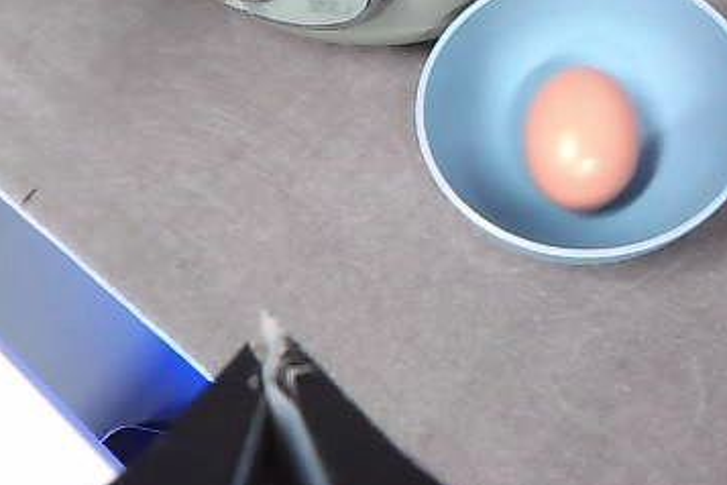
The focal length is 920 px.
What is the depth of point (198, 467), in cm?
9.2
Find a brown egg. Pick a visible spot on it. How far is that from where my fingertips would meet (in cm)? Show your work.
Where the fingertips would meet: at (271, 363), depth ~ 13.4 cm
Brown egg: at (579, 127), depth ~ 34.9 cm
Forward = object depth - fingertip depth = 34.9 - 13.4 = 21.5 cm
Right of the fingertips ~ 11.6 cm
Down from the fingertips ~ -4.8 cm
Distance = sqrt(forward**2 + right**2 + down**2) = sqrt(21.5**2 + 11.6**2 + (-4.8)**2) = 24.9 cm
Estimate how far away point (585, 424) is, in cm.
34.8
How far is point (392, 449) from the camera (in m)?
0.098
